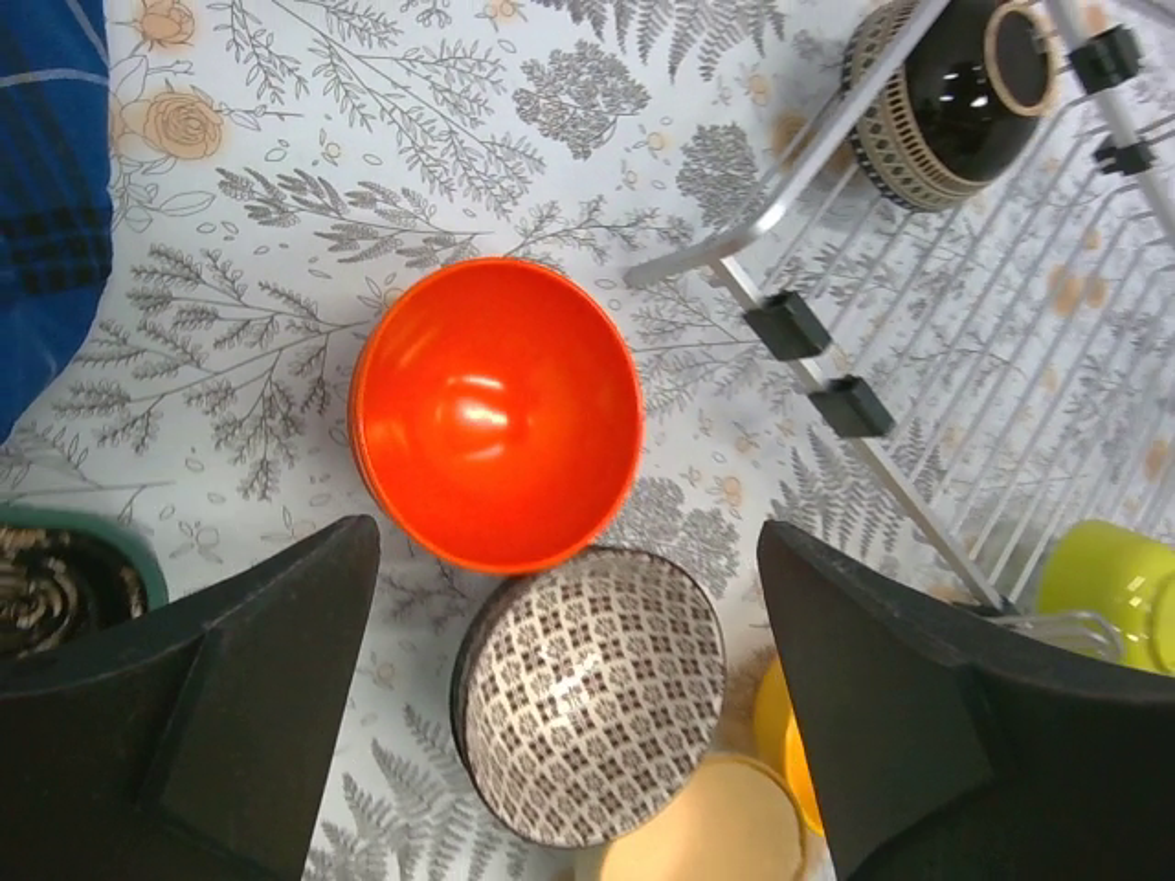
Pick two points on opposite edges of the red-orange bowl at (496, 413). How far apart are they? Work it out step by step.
Actual size ≈ 11.1 cm
Edge pixels: (391, 307), (607, 523)
Size in the image = √((607 − 391)² + (523 − 307)²) = 305 px
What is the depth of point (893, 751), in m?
0.09
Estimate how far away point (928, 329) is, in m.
0.46
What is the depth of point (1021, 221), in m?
0.50
